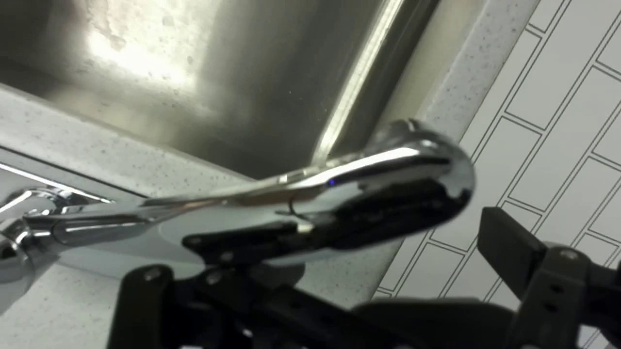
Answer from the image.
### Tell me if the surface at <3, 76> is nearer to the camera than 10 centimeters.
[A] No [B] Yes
[A]

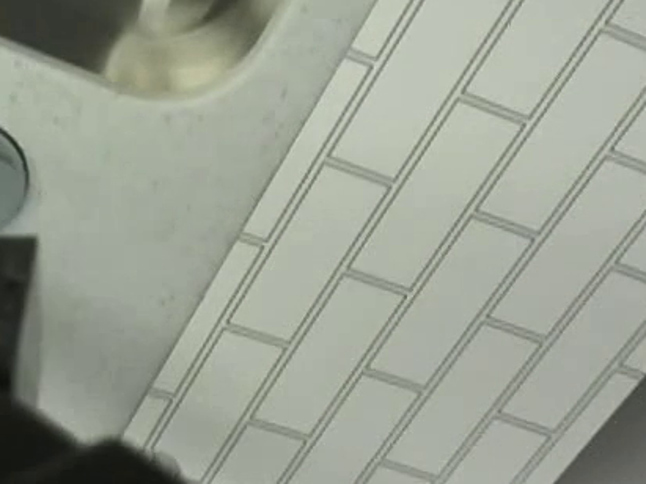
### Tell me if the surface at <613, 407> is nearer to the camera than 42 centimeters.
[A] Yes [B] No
[B]

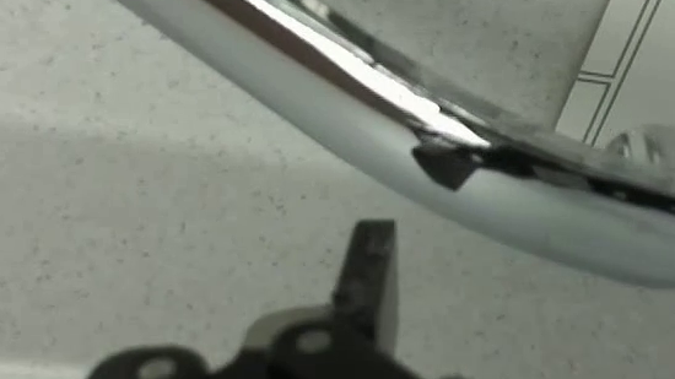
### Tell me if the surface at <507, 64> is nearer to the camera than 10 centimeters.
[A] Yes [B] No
[B]

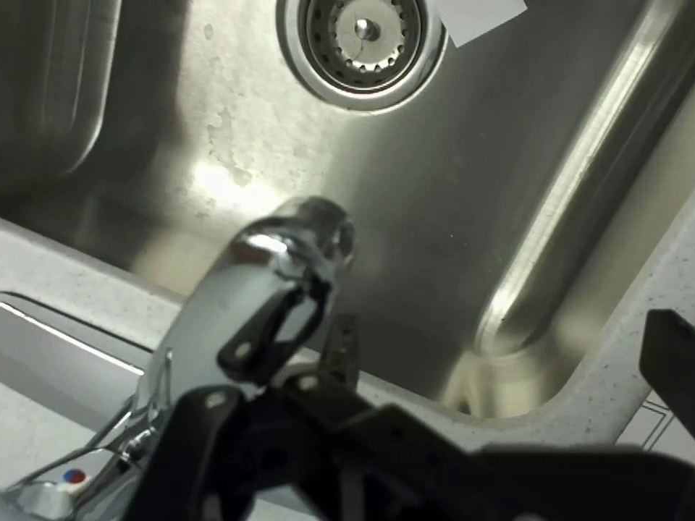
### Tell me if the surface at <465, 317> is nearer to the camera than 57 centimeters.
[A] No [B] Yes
[B]

